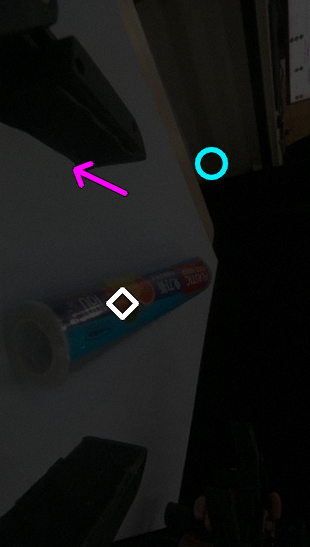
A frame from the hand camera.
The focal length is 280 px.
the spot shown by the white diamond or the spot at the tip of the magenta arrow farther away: spot at the tip of the magenta arrow
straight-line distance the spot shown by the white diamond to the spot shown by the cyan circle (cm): 164.1
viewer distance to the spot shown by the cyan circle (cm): 166.9
